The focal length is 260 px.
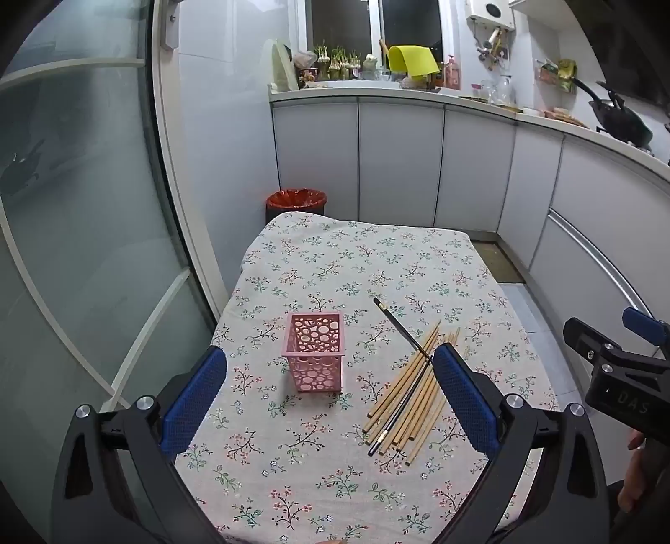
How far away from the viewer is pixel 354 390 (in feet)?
1.174

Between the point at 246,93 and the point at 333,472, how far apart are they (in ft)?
3.584

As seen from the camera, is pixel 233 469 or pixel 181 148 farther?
pixel 181 148

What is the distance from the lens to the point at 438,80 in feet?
3.961

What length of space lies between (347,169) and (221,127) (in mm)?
654

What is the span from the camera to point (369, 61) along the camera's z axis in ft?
4.054

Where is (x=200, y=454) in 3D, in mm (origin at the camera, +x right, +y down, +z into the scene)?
(-179, 246, 259)

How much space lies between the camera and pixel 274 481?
24.2cm

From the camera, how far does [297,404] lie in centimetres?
34.1

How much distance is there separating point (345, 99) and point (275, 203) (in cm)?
57.4

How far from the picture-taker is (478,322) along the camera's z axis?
44.7 centimetres

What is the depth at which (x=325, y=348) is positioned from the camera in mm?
395

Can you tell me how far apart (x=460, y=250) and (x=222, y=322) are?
0.622 meters

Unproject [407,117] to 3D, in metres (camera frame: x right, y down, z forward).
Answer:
(0.347, -0.715, 0.963)

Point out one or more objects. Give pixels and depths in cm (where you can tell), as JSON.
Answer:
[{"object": "glass door", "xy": [84, 251]}, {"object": "red-lined bin", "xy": [296, 201]}, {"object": "pink perforated holder", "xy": [314, 356], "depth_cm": 29.8}, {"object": "floral tablecloth", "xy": [335, 268], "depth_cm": 60.6}]

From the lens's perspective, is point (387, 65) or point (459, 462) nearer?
point (459, 462)

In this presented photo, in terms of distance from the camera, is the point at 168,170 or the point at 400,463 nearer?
the point at 400,463

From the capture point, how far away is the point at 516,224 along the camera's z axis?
101.7cm
